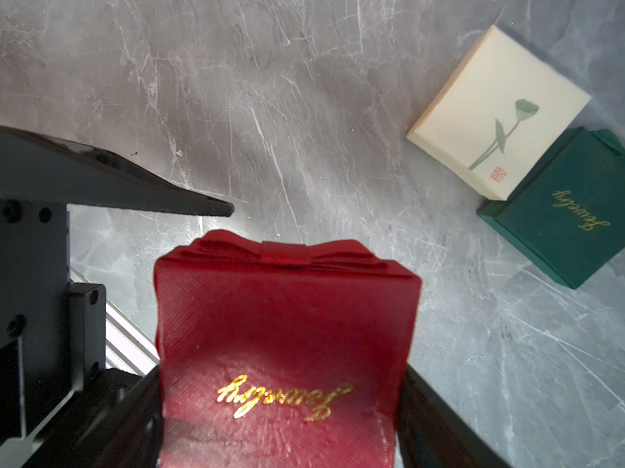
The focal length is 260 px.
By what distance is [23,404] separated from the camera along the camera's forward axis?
0.317 ft

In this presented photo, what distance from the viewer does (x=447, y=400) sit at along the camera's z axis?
0.976ft

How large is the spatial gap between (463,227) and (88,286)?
0.987ft

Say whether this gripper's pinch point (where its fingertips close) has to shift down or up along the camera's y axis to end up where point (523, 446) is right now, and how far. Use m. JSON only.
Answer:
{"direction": "down", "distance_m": 0.153}

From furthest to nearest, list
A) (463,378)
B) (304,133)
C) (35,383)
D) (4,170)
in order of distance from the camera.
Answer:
(463,378) > (304,133) > (35,383) > (4,170)

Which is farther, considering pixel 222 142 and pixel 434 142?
pixel 222 142

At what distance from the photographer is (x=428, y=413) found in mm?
81

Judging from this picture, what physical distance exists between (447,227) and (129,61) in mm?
366

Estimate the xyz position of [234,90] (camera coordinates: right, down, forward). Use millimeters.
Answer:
(-81, -137, 258)

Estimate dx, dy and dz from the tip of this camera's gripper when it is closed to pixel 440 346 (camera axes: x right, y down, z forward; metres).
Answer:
(0.139, 0.059, 0.194)

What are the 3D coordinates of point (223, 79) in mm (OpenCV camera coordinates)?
(-92, -148, 256)

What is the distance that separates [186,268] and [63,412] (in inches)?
4.60

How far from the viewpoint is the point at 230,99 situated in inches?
10.20

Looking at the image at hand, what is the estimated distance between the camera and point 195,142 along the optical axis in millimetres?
267

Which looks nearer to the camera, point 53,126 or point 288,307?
point 288,307

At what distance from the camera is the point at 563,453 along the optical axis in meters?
0.299

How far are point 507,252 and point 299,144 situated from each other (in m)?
0.219

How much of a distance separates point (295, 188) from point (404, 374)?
0.202 m

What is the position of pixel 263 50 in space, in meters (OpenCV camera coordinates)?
(-0.049, -0.169, 0.251)

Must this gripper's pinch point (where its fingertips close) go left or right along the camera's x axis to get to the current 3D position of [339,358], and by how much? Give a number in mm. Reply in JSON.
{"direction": "right", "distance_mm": 20}

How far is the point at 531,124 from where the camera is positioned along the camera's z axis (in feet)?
0.720

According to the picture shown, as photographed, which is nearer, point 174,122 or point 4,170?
point 4,170

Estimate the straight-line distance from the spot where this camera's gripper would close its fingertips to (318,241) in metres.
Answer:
0.188

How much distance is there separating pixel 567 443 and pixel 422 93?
0.350 m

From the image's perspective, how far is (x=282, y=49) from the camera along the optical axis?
9.86 inches

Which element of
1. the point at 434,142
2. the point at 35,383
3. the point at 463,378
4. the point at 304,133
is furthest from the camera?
the point at 463,378

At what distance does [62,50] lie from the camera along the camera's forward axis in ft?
0.842
